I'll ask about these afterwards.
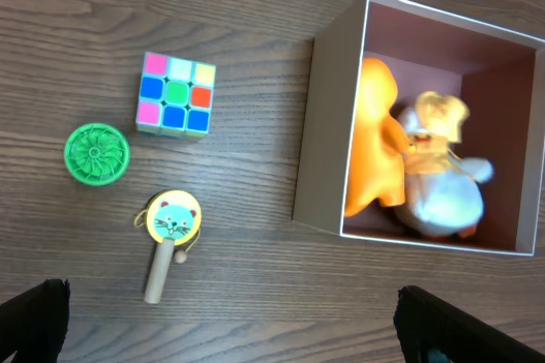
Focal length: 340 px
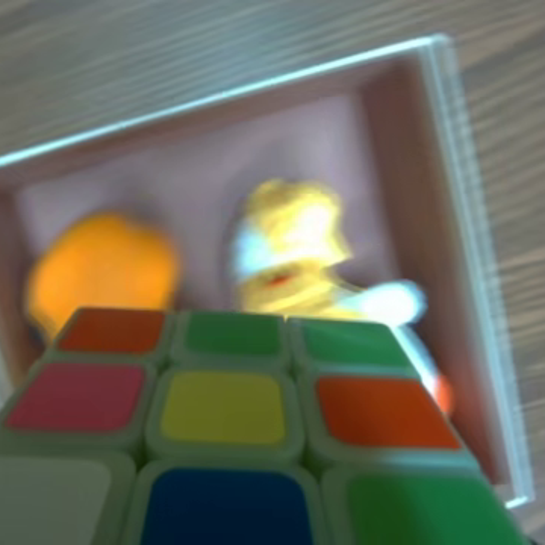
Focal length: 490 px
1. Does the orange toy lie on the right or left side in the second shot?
Left.
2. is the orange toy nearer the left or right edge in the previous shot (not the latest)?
Right.
